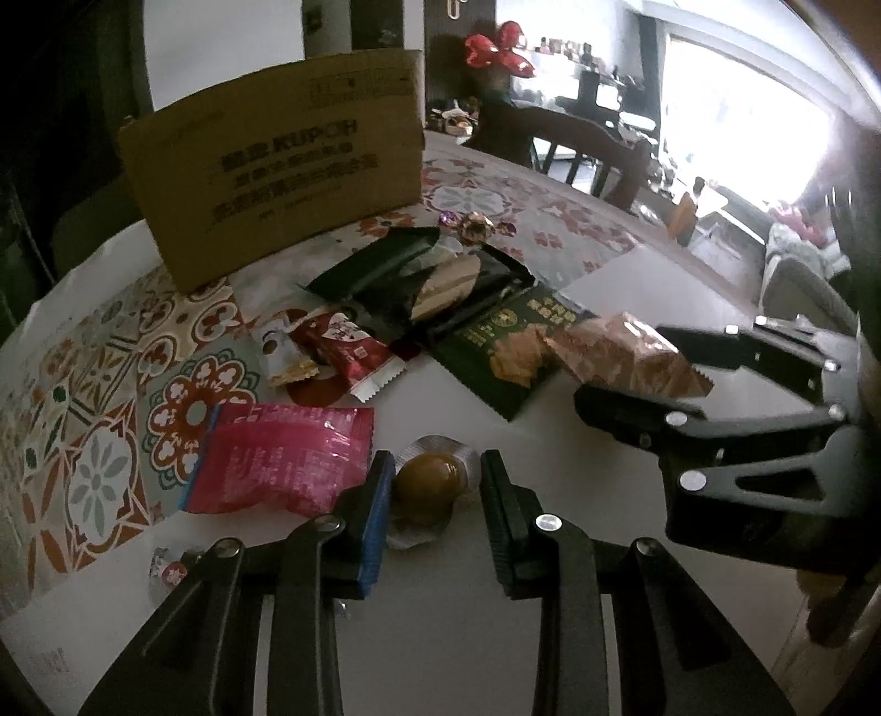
Operator: open gripper how much for the round snack at (429, 481) in cm? Leave out the unit.
Robot: 2.2
Operator: Order the pink packet and the cardboard box by distance to the camera: which is closest?
Robot: pink packet
Operator: The cardboard box at (264, 160) from the round snack at (429, 481), distance in cm? Leave out the unit.
Robot: 23.0
Operator: How far away from the viewer does the round snack at (429, 481) sit in cm? Leave out the unit.
Robot: 11.3
